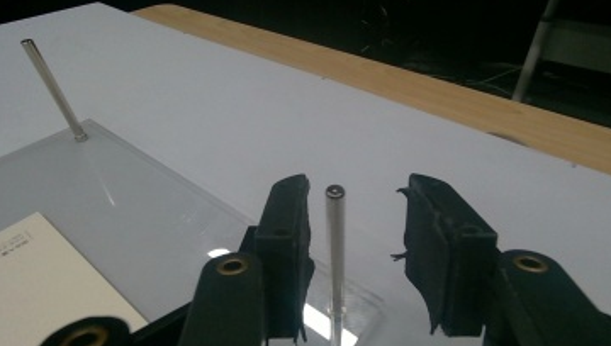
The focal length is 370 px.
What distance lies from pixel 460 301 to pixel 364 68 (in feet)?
1.134

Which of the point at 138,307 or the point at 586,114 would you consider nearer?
the point at 138,307

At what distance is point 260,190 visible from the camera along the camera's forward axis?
0.719 ft

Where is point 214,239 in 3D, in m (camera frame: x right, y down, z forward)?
(-0.046, 0.035, 0.192)

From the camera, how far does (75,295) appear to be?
0.170 meters

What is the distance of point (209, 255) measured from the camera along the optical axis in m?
0.184

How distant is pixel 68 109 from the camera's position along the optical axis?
0.254 m

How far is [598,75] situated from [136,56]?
195.1 centimetres

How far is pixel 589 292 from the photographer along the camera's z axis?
158mm

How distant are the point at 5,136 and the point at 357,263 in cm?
26.6

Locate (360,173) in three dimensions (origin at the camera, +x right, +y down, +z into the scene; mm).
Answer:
(34, 1, 227)

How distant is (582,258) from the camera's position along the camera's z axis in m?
0.173

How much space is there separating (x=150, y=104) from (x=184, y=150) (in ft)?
0.249

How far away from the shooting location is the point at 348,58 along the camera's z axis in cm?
41.0

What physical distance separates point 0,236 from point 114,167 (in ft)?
0.221

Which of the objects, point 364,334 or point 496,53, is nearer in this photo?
point 364,334

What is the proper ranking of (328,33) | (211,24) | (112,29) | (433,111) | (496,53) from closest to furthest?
(433,111) → (112,29) → (211,24) → (328,33) → (496,53)

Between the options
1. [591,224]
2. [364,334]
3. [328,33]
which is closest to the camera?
[364,334]

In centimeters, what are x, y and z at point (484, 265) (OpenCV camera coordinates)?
(3.5, 1.8, 7.0)

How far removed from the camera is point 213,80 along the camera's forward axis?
33.3cm

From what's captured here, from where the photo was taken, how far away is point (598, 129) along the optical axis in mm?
290

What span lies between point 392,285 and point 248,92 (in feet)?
0.682

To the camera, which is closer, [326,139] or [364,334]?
[364,334]
